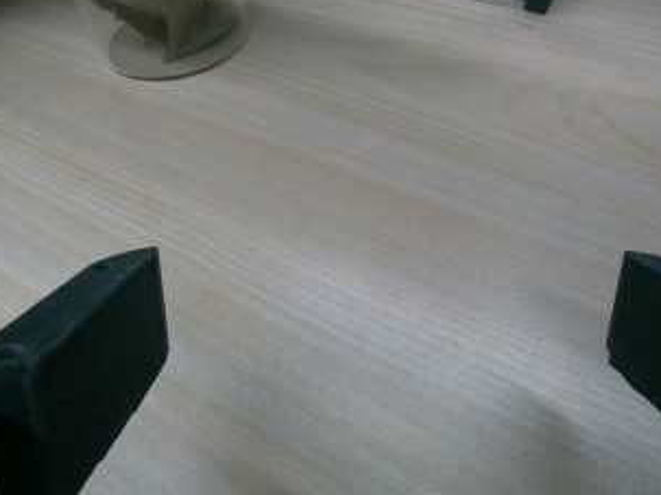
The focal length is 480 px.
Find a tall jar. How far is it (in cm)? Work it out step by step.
Position in the image: (166, 18)
Edges: (88, 25), (247, 25)
Span in the image = 247 - 88 = 159 px
Actual span: about 6.3 cm
Depth = focal length * actual span / span in the image = 480 * 6.3 / 159 = 19.0 cm
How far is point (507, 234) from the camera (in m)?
0.139
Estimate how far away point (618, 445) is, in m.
0.103
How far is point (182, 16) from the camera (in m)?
0.183
